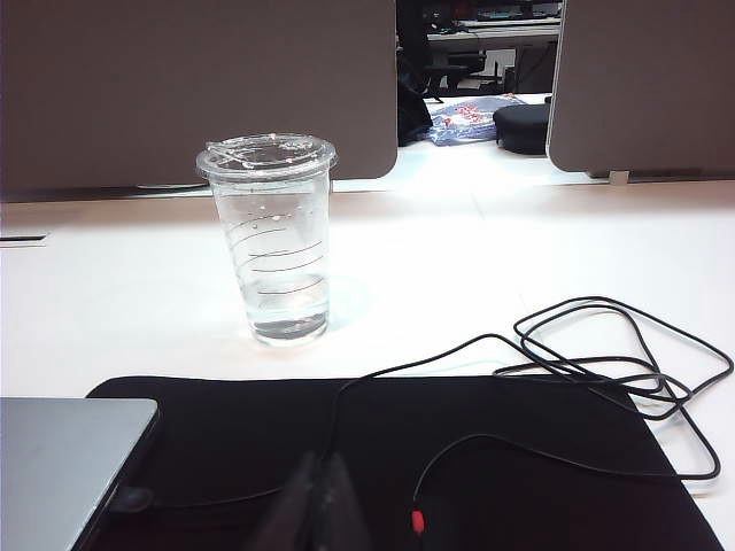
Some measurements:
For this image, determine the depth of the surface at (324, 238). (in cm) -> 38.1cm
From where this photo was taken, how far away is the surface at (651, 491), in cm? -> 27.0cm
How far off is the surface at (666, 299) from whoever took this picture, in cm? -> 45.0cm
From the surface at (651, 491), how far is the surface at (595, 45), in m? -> 0.554m
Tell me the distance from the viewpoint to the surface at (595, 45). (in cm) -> 64.0cm
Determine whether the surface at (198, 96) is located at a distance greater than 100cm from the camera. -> no
